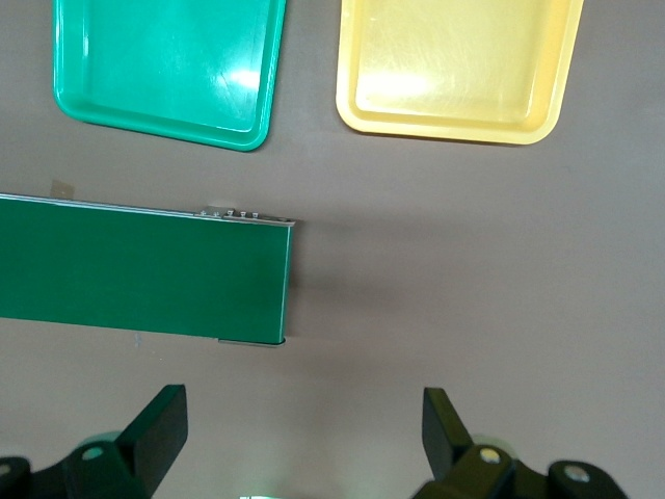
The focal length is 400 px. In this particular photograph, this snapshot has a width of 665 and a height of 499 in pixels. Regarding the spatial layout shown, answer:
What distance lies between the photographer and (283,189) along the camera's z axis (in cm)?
52.0

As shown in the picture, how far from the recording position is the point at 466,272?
0.55 m

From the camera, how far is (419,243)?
53.9 centimetres

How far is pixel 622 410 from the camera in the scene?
0.61 m

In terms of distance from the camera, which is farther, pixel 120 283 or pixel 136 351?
pixel 136 351

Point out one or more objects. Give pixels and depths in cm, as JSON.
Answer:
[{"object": "belt", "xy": [136, 270], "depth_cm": 47.3}]

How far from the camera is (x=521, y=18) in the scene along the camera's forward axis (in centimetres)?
46.8

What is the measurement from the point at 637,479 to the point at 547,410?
0.677 ft

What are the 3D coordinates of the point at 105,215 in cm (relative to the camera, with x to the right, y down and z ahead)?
(-26.3, -4.0, 45.7)

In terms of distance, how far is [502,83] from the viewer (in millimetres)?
486

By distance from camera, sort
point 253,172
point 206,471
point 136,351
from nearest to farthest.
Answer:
point 253,172, point 136,351, point 206,471

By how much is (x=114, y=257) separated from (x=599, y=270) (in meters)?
0.63

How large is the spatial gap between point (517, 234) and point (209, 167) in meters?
0.41

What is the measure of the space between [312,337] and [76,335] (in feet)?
1.11

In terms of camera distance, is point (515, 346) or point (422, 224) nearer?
point (422, 224)

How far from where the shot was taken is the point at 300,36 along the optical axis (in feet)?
1.55

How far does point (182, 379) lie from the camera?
59.1cm

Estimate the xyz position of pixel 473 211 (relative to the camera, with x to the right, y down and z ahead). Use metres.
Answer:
(0.182, -0.052, 0.529)
